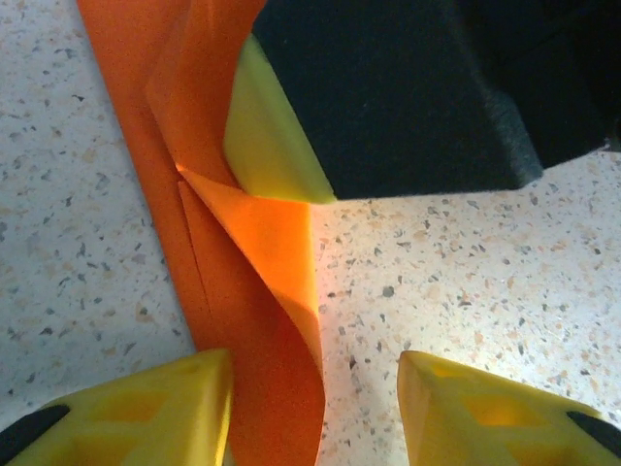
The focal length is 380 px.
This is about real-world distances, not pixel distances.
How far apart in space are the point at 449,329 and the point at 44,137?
13.0 centimetres

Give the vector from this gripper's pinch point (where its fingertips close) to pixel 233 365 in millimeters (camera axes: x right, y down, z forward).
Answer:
(-21, 0, 3)

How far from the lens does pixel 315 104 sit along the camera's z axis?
0.068 meters

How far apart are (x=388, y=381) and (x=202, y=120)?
0.090 m

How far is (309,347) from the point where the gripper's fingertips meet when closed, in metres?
0.007

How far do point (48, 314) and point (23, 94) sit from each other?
6.4 cm

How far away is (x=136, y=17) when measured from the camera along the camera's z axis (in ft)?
0.377

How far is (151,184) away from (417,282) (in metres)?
0.082

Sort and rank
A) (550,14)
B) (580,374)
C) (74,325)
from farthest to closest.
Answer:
(580,374) → (74,325) → (550,14)

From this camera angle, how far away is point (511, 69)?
2.39 inches

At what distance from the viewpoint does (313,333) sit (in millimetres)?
99

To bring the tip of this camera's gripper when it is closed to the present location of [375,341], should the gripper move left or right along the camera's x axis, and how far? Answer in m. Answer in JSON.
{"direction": "right", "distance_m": 0.017}

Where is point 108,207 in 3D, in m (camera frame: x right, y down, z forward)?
(-0.056, -0.007, 0.104)

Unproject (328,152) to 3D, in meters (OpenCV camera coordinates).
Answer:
(0.003, -0.015, 0.070)

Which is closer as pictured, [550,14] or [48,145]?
[550,14]

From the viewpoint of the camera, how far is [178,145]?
10.4 centimetres

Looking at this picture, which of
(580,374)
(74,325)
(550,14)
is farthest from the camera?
(580,374)

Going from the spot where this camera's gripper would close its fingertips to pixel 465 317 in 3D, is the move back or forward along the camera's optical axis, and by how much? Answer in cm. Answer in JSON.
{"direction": "forward", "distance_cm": 2.1}

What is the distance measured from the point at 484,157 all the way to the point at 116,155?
9.7 cm

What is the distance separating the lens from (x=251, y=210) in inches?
4.03

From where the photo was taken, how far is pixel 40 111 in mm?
107

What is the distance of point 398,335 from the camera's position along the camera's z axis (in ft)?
0.358

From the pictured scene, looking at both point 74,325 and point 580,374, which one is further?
point 580,374

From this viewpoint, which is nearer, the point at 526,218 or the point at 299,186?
the point at 299,186

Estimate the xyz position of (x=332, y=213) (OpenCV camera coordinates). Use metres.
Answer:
(0.007, -0.006, 0.115)

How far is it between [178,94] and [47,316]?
0.069 m

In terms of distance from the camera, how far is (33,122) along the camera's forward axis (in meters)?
0.106
